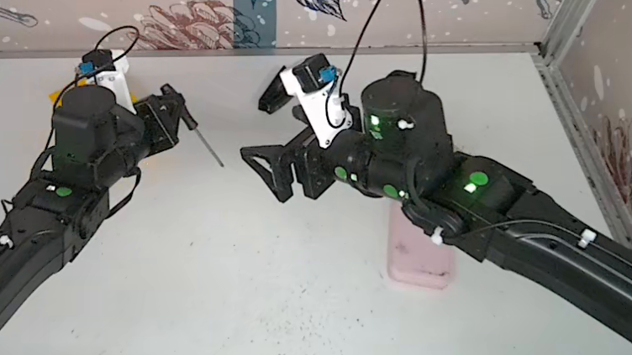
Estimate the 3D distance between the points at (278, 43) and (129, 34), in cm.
30.7
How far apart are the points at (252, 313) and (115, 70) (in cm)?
41.9
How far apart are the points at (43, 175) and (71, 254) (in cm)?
10.4
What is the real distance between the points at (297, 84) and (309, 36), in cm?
63.5
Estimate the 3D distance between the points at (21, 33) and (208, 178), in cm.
59.7
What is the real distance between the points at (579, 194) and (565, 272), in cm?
62.8
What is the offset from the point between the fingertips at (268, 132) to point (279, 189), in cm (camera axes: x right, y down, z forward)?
0.6, 5.7, -8.5
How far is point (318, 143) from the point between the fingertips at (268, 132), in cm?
10.7
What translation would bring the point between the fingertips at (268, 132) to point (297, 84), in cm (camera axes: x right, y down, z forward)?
2.4, -5.4, -9.8
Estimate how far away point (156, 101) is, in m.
0.74
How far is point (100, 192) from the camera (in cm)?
64.5
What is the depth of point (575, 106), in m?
1.20
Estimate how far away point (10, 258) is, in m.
0.53
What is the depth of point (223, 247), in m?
0.96
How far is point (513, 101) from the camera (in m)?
1.15
